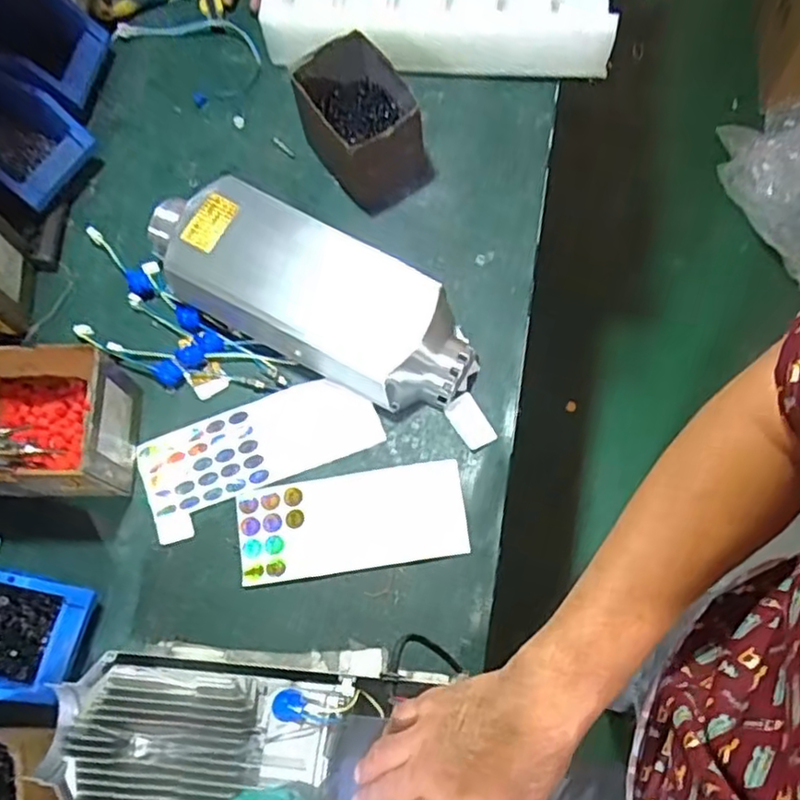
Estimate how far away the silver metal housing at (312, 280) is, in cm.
74.4
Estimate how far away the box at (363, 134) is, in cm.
76.9
